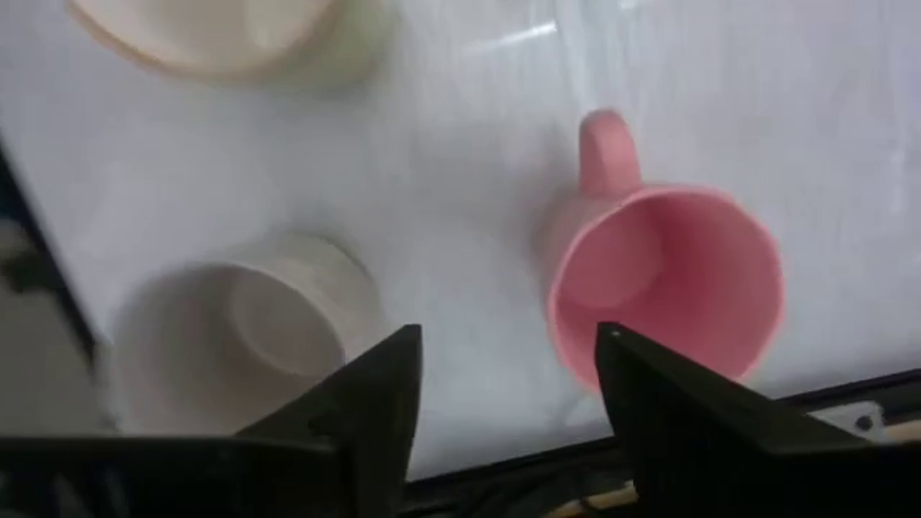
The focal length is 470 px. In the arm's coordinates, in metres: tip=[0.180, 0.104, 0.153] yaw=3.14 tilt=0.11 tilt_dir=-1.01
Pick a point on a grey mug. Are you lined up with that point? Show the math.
Grey mug: pixel (246, 324)
Where the gripper would land: (498, 221)
Error right in the image ≈ -0.152 m
Error up in the image ≈ -0.064 m
Image right, in the arm's axes = (cos(yaw), sin(yaw)) = (cos(3.14), sin(3.14)) = (-1.000, 0.002)
Image up, in the arm's axes = (-sin(yaw), cos(yaw)) = (-0.002, -1.000)
Move = error right × image right + error up × image up = -0.152 × (-1.000, 0.002) + (-0.064) × (-0.002, -1.000) = (0.152, 0.064) m
New position = tip + move = (0.180, 0.104) + (0.152, 0.064) = (0.332, 0.168) m
Length of the move = √(0.152² + 0.064²) = 0.165 m
Lined up (within 0.02 m)? 0.165 ≥ 0.02, so no
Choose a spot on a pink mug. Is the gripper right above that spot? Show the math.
Pink mug: pixel (669, 281)
Where the gripper would land: (498, 221)
Error right in the image ≈ 0.093 m
Error up in the image ≈ -0.028 m
Image right, in the arm's axes = (cos(yaw), sin(yaw)) = (cos(3.14), sin(3.14)) = (-1.000, 0.002)
Image up, in the arm's axes = (-sin(yaw), cos(yaw)) = (-0.002, -1.000)
Move = error right × image right + error up × image up = 0.093 × (-1.000, 0.002) + (-0.028) × (-0.002, -1.000) = (-0.093, 0.028) m
New position = tip + move = (0.180, 0.104) + (-0.093, 0.028) = (0.087, 0.132) m
Length of the move = √((-0.093)² + 0.028²) = 0.097 m
Lined up (within 0.02 m)? 0.097 ≥ 0.02, so no
